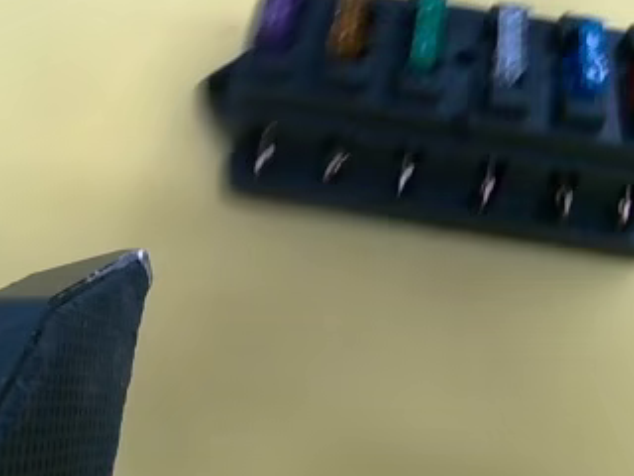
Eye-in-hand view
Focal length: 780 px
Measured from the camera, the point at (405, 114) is 15.3 cm away.
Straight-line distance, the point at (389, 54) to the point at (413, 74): 0.9 cm.
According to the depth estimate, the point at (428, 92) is 15.1 cm from the camera.
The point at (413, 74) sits 15.3 cm from the camera.
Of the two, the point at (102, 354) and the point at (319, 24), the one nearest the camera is the point at (102, 354).
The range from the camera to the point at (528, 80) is 15.5 cm.
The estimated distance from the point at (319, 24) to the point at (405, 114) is 2.8 cm.
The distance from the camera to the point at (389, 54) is 15.9 cm.
